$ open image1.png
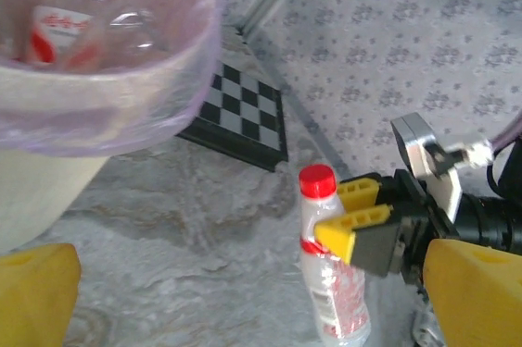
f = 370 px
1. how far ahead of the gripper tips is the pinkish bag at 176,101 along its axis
approx. 124 mm
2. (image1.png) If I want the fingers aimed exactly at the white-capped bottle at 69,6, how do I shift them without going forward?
left: 152 mm, then up: 31 mm
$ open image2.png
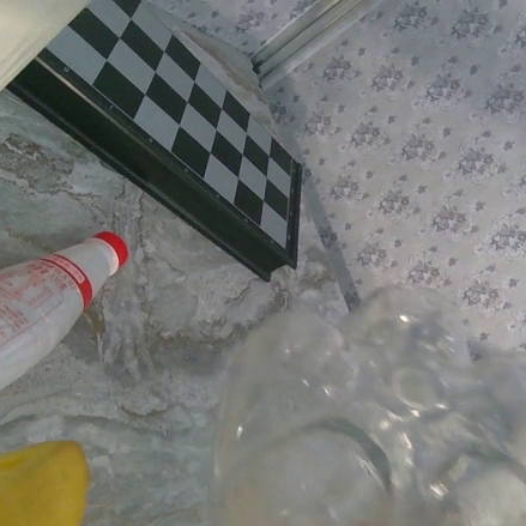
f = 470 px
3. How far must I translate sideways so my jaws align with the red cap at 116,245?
left: 149 mm
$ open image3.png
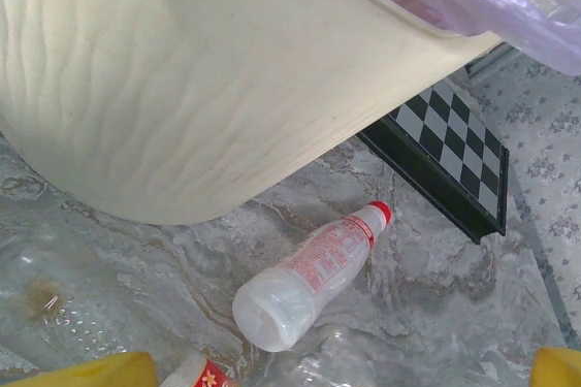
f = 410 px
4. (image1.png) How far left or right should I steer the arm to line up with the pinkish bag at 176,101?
left: 41 mm
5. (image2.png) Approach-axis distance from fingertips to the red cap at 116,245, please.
approx. 257 mm
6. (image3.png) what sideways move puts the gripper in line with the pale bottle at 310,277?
left: 22 mm
